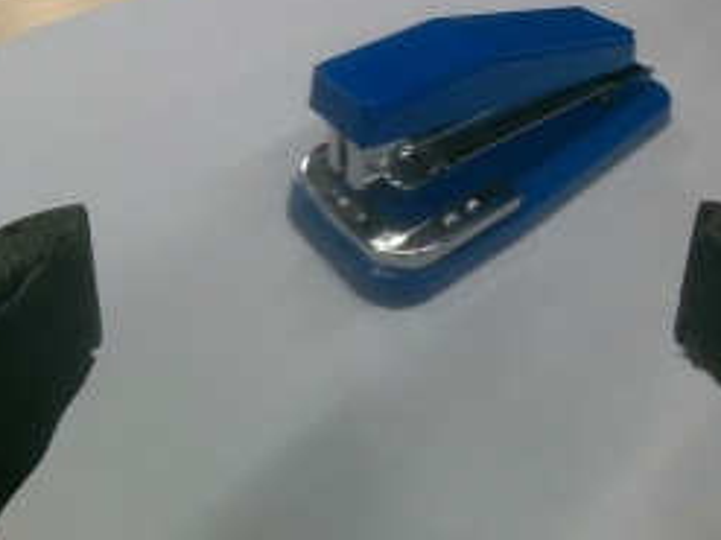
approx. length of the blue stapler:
12 centimetres
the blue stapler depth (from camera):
17 centimetres
